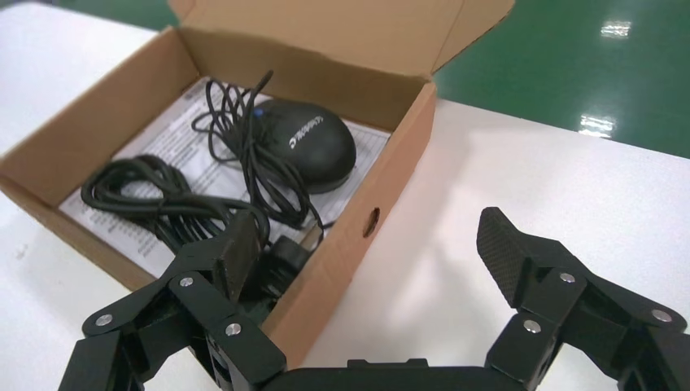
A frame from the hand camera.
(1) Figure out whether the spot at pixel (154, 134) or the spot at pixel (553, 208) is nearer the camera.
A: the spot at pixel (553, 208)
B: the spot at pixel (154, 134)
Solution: A: the spot at pixel (553, 208)
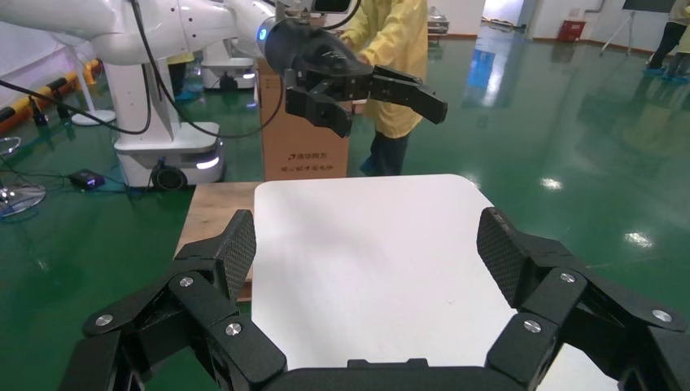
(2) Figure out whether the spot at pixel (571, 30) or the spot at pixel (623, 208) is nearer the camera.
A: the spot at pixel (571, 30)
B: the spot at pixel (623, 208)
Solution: B: the spot at pixel (623, 208)
